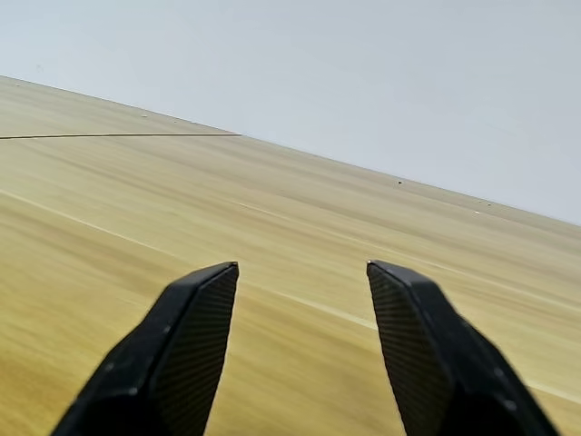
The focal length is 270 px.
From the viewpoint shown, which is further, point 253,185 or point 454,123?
point 454,123

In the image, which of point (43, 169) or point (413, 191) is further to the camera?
point (413, 191)

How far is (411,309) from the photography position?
65 millimetres

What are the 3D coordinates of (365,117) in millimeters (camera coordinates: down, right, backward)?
(-215, 131, -505)

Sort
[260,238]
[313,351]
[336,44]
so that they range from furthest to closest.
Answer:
1. [336,44]
2. [260,238]
3. [313,351]

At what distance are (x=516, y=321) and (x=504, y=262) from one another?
0.113 metres

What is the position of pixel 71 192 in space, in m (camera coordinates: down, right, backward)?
(-0.036, -0.188, -0.232)

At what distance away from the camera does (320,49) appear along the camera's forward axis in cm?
47.5

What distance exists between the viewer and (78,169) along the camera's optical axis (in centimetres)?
27.7

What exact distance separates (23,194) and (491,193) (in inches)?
24.95

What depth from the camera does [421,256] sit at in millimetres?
270

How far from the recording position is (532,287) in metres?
0.257

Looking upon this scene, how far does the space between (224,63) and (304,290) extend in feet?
1.701

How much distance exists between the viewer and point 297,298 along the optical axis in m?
0.171

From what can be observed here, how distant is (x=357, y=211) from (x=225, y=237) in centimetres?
18.8

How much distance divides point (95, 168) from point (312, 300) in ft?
0.892

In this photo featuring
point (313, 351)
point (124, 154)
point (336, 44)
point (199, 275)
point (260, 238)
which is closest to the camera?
point (199, 275)

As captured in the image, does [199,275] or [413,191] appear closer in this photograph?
[199,275]

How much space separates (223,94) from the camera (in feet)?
1.812

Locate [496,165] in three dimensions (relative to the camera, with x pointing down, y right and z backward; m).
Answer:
(-0.120, 0.350, -0.476)

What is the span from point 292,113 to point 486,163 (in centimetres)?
36.0

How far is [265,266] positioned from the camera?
7.83 inches

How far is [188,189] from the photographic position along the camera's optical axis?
0.291m
